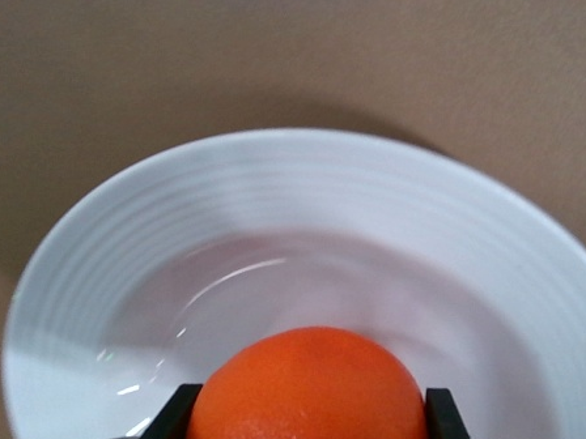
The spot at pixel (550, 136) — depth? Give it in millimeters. 145 millimeters
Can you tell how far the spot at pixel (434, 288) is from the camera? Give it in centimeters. 15.9 centimeters
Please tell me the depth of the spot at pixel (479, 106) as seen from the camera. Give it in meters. 0.148 meters
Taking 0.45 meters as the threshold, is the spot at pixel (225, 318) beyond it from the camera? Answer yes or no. no
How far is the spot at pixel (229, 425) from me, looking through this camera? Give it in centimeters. 12.9 centimeters
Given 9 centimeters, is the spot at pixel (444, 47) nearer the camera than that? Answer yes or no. no
